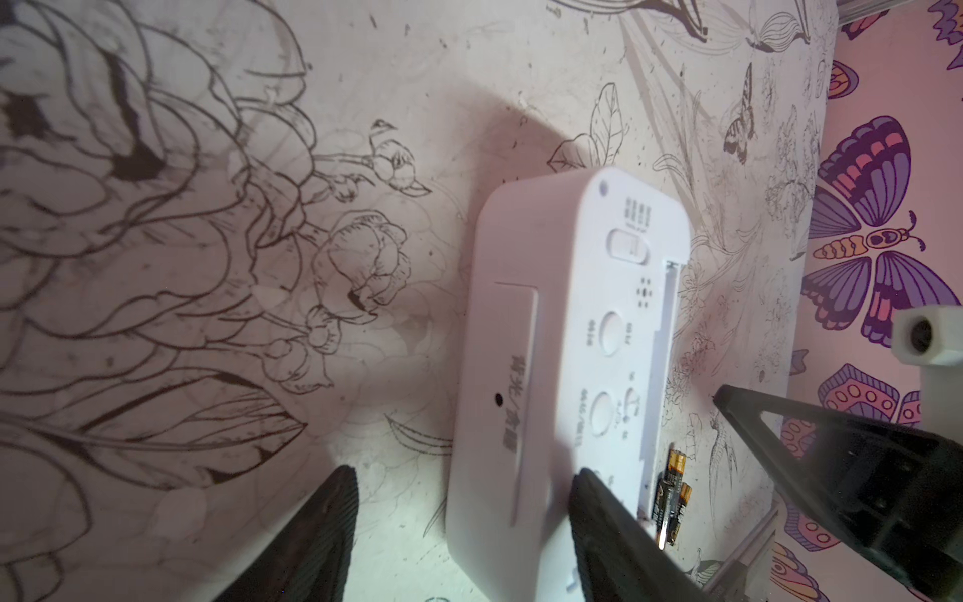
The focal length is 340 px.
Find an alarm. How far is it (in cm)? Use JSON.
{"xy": [573, 339], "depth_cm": 9.0}
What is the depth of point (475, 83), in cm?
12.1
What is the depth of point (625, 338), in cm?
10.6
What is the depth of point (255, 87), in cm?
8.2
